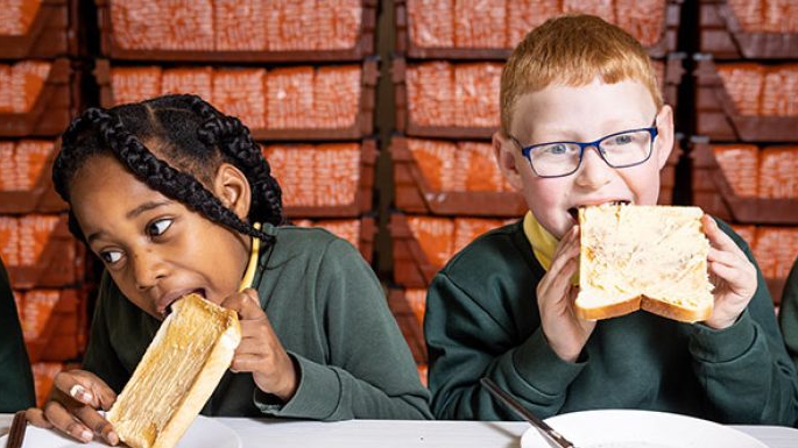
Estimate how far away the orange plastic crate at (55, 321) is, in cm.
302.5
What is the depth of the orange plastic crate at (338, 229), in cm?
298.0
